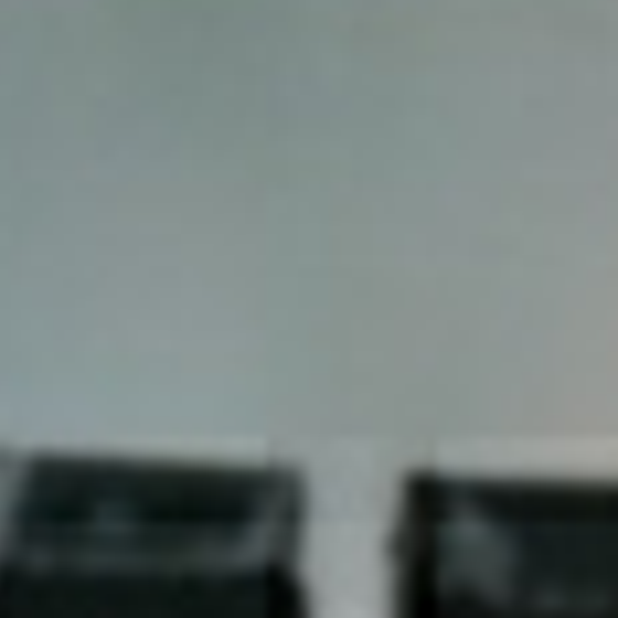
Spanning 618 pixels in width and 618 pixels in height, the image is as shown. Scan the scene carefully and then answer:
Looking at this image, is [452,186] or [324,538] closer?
[452,186]

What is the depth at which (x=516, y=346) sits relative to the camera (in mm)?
311

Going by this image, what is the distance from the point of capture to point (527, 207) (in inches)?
11.77

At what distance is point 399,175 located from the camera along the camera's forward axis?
296 millimetres

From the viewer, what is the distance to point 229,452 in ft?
1.05

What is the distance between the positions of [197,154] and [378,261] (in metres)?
0.04

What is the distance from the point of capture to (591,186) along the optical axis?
0.30 meters

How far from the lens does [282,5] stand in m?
0.28

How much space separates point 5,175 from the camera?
29.6 cm

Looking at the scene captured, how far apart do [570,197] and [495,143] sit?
1.8 cm

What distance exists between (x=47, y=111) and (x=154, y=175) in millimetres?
22

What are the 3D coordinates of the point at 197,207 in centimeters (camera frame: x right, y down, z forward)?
(-2.1, -1.9, 29.9)

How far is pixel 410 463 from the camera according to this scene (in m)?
0.32

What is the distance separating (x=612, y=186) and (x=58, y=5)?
10.5cm

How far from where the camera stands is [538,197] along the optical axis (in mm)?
298

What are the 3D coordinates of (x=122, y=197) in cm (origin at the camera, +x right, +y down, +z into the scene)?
(-3.4, -2.1, 29.8)

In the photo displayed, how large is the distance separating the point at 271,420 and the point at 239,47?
76 mm

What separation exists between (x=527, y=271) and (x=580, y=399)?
0.098 feet

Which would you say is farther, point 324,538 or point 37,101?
point 324,538

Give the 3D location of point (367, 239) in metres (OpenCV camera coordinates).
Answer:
(0.011, -0.013, 0.302)
